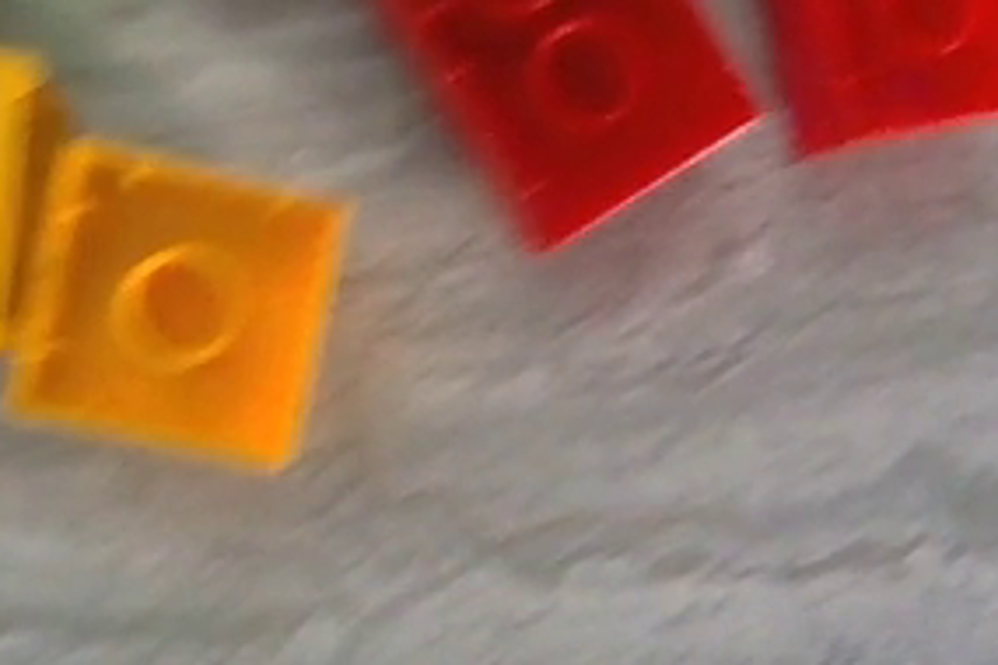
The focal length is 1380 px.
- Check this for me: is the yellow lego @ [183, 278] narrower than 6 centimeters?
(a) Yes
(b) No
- a
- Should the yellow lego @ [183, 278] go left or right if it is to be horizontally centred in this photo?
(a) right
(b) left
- a
